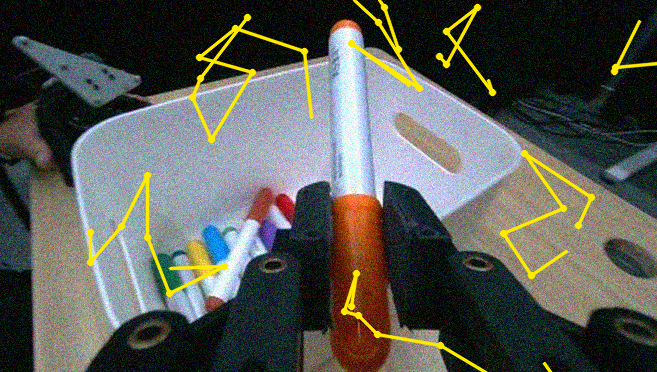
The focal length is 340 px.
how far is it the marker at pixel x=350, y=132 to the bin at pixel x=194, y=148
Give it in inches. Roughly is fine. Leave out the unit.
7
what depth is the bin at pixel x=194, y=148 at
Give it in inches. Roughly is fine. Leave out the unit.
11
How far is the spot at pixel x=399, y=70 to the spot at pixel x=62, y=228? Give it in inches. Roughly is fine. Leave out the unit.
14
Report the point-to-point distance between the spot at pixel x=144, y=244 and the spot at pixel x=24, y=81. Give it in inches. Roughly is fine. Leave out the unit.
8
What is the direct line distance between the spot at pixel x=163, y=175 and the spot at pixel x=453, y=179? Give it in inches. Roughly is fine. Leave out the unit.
10
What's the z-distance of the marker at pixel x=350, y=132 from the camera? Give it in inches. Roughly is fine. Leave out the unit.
5
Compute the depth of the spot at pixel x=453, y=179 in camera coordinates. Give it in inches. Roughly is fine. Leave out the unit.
11
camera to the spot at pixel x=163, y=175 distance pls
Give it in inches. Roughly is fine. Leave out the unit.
11
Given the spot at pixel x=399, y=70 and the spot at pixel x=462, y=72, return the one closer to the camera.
spot at pixel x=399, y=70
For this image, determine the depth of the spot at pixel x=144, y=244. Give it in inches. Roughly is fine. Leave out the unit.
11
